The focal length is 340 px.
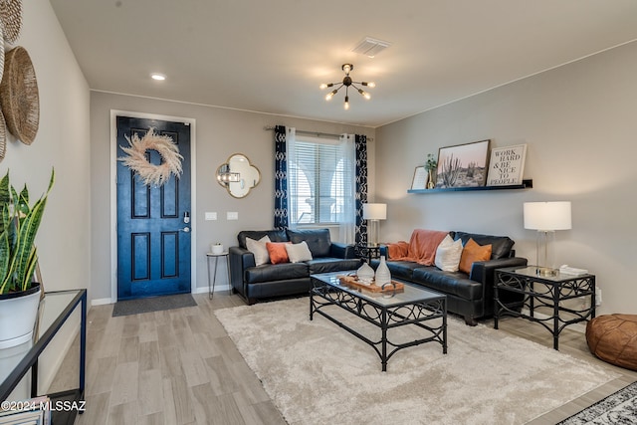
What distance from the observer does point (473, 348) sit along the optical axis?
2.95 meters

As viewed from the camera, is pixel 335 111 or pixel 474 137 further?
pixel 335 111

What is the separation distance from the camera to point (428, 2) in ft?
8.11

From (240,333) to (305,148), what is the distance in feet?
11.0

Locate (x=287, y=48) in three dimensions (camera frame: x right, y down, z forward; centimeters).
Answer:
(-29, -152, 319)

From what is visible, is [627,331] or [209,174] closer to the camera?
[627,331]

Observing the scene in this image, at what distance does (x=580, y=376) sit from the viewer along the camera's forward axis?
2482mm

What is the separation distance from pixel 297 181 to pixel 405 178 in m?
1.80

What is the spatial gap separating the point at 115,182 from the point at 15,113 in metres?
2.96

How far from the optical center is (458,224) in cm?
479

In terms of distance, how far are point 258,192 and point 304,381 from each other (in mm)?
3415

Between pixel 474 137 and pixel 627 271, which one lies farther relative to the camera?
pixel 474 137

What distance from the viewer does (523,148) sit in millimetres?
3949

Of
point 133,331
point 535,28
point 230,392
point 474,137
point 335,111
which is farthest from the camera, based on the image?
point 335,111

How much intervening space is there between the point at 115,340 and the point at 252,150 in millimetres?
3146

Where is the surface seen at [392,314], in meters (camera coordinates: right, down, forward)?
(0.59, 0.81, 2.76)

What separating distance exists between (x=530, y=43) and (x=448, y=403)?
10.1 feet

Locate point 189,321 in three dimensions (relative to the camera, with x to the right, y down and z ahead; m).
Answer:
(-1.39, 1.18, 3.72)

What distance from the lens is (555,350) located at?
2.93 m

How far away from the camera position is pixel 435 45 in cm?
312

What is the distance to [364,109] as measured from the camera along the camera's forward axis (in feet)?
17.2

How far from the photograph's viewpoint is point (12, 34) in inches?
67.1

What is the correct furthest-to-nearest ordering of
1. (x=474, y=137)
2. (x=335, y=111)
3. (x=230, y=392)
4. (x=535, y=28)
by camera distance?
1. (x=335, y=111)
2. (x=474, y=137)
3. (x=535, y=28)
4. (x=230, y=392)
